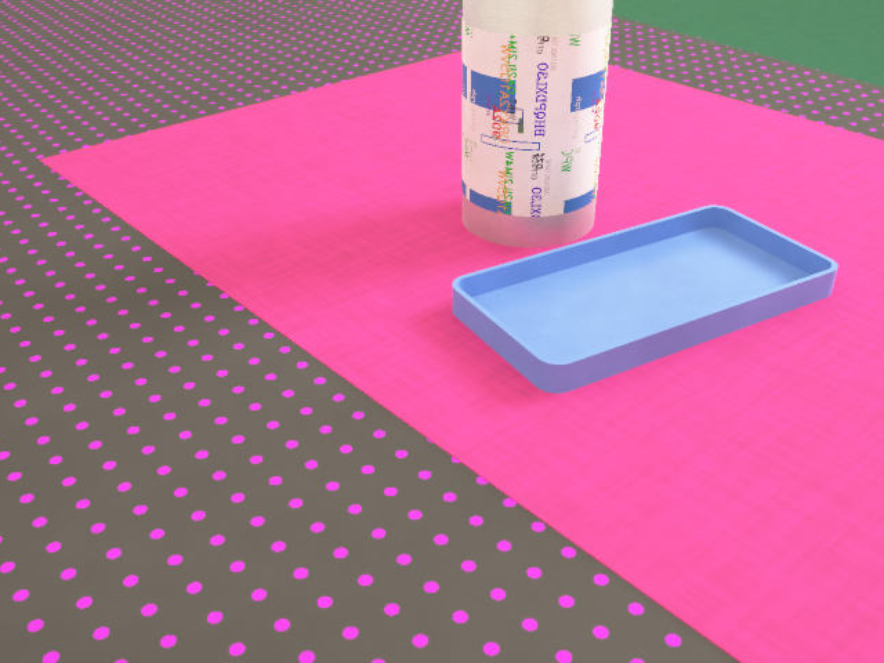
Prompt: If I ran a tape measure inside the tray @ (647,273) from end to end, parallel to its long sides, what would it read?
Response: approx. 13.8 cm

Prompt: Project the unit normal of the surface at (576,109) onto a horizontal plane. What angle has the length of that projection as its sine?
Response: approx. 90°

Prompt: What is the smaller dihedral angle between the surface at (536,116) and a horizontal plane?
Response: approx. 90°

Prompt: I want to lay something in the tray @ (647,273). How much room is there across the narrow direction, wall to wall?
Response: approx. 6.7 cm

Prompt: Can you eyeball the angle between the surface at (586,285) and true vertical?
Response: approx. 90°

